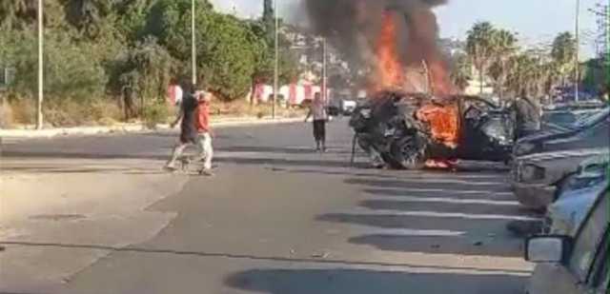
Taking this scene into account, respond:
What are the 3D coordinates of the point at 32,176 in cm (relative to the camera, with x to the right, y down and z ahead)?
(-453, 49, 1948)

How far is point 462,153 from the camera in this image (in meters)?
22.4

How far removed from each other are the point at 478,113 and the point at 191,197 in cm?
811

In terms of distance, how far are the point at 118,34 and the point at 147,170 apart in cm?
4466

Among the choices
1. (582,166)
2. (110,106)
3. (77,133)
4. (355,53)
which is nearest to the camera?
(582,166)

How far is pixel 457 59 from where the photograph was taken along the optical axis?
45.3 meters

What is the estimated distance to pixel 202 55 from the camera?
6344 centimetres

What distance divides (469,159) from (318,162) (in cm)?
403

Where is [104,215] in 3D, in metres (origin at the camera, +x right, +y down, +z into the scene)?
(-2.39, 0.82, 13.92)

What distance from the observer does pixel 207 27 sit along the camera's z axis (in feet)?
211

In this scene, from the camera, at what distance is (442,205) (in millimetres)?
15766

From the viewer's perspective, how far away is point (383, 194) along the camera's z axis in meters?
17.4

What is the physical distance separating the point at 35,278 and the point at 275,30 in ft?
174

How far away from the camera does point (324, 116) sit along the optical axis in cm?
2905

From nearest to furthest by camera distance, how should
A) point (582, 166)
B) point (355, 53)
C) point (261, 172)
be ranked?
point (582, 166), point (261, 172), point (355, 53)

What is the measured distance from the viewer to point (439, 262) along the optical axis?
10.5 meters

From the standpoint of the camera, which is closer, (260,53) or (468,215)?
(468,215)

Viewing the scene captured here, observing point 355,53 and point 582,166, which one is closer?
point 582,166

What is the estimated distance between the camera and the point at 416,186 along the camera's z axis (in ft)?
61.4

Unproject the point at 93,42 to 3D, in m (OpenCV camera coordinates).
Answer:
(-10.87, -5.40, 60.25)

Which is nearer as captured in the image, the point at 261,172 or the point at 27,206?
the point at 27,206

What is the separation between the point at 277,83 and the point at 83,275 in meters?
66.7

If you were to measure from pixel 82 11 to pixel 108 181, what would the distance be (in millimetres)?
43243
